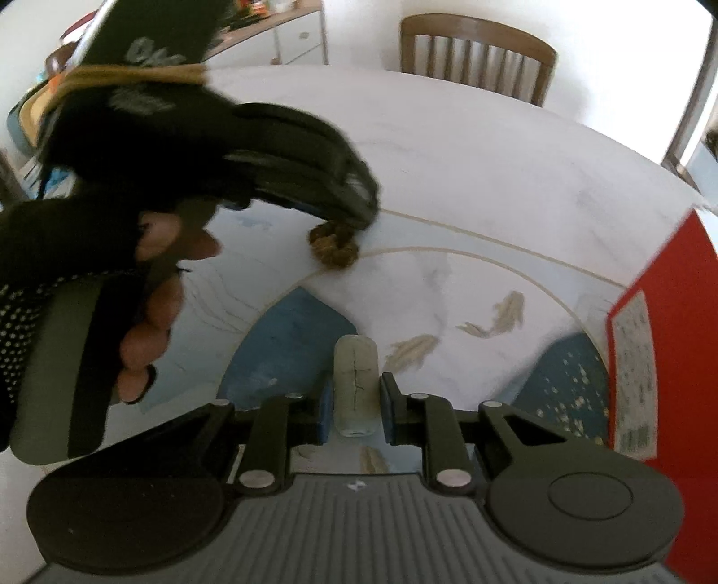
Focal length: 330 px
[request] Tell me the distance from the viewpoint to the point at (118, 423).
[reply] about 16.5 centimetres
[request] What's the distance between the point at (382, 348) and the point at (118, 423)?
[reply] about 17.7 centimetres
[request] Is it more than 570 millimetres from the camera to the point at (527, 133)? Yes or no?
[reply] no
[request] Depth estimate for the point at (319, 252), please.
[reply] about 22.3 centimetres
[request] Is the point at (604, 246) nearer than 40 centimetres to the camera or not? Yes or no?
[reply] yes
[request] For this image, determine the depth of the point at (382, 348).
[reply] about 19.1 centimetres
